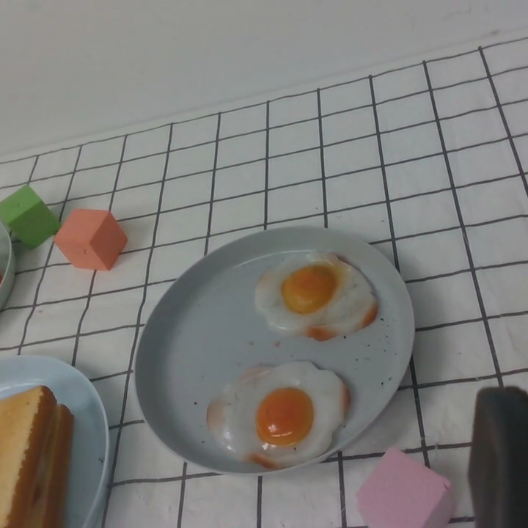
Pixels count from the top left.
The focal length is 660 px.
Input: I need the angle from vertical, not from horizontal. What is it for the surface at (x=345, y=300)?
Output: 87 degrees
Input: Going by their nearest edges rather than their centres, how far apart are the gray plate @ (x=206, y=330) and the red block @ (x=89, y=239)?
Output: 8.1 centimeters
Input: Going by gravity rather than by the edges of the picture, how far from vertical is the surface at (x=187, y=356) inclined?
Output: 87 degrees
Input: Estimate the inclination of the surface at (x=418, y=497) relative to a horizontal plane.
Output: 0 degrees
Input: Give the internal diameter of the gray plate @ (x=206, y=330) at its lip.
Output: 17.0 centimeters
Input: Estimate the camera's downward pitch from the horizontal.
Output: 46 degrees
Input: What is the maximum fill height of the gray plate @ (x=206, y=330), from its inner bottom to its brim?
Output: 1.6 centimeters
